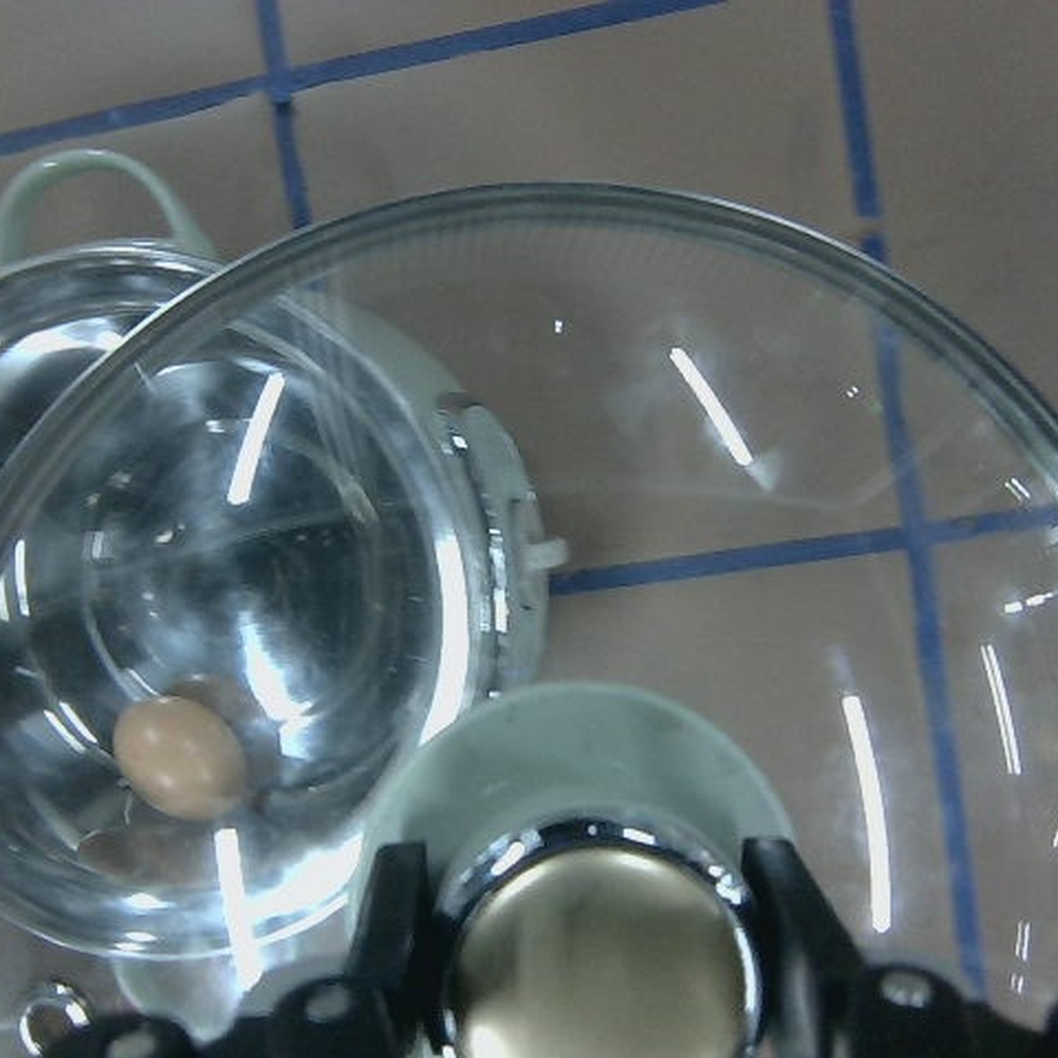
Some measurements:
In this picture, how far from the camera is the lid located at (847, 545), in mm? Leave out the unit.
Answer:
434
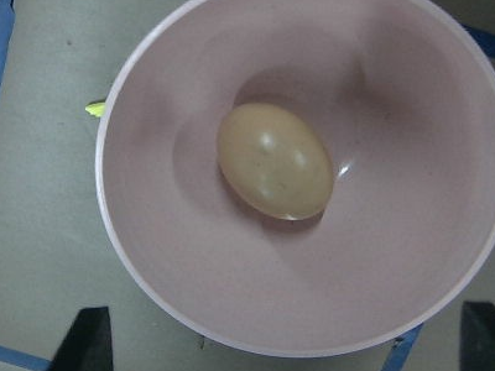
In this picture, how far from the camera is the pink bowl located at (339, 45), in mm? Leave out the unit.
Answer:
243
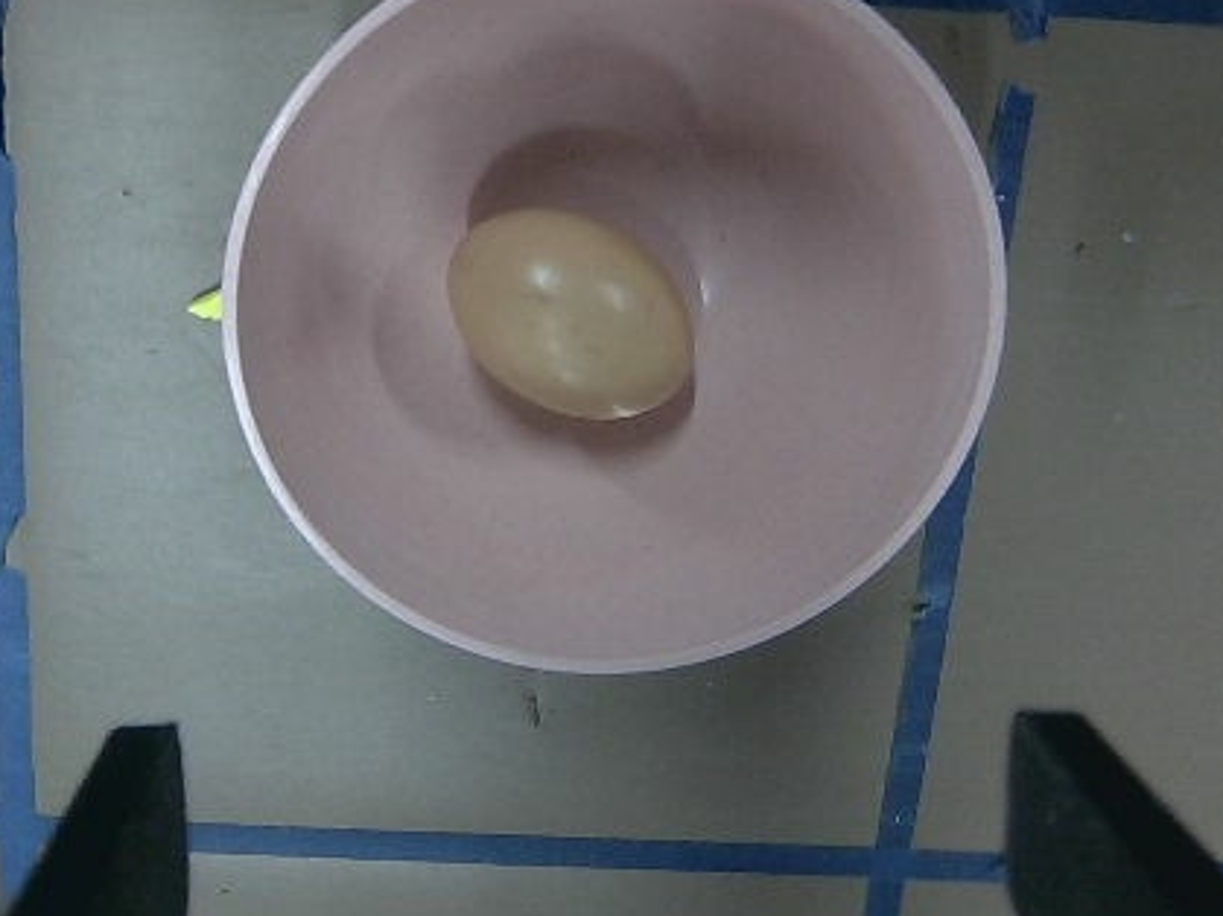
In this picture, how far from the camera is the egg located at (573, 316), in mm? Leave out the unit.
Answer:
286
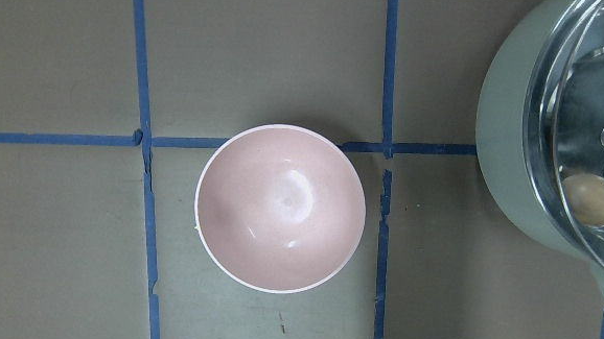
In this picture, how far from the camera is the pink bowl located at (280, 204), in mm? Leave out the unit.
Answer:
481
